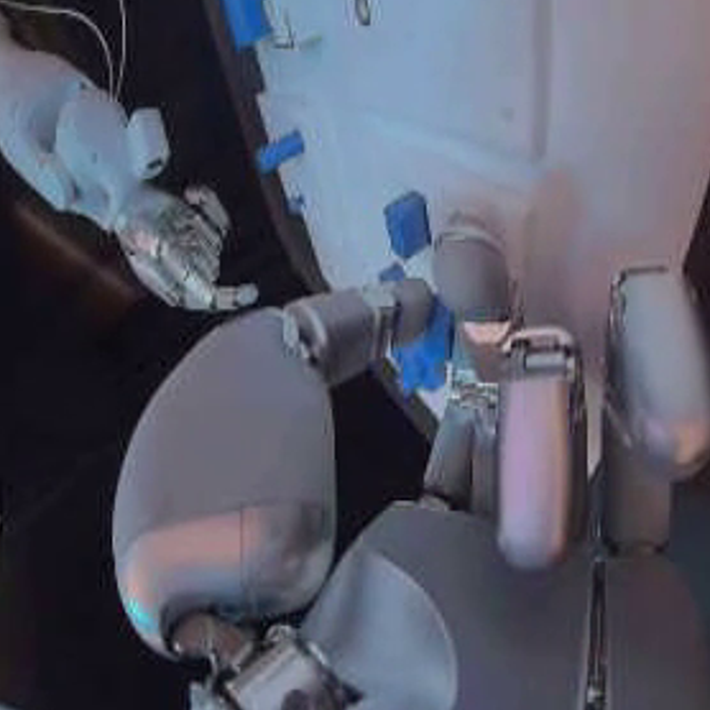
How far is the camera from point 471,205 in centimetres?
12.4

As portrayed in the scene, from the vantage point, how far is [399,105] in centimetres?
13.3

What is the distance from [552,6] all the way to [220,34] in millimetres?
611

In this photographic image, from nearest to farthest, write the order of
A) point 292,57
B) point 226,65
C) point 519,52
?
point 519,52
point 292,57
point 226,65

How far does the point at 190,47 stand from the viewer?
19.75 inches

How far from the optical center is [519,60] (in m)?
0.073

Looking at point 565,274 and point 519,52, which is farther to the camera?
point 565,274

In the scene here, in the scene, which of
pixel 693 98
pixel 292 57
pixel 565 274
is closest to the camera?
pixel 693 98

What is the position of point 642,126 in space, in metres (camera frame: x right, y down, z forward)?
(0.069, -0.044, 0.057)

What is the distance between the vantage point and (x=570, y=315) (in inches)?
4.28

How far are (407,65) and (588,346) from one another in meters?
0.112

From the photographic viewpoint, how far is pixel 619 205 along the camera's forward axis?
7.3 centimetres

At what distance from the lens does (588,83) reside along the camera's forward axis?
63 mm

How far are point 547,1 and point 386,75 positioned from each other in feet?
0.270

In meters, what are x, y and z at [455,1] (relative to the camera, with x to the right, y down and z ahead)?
(0.028, -0.086, 0.079)

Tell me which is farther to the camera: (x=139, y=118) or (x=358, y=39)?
(x=139, y=118)

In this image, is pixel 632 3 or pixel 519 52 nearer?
pixel 632 3

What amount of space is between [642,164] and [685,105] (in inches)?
0.70

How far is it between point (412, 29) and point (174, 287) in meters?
0.267

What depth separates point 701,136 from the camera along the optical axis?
0.147 feet

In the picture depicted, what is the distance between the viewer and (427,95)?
11.4 cm

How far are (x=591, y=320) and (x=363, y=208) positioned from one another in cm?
16.1

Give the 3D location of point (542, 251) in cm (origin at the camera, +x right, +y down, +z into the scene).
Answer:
(6.6, -2.9, 10.7)
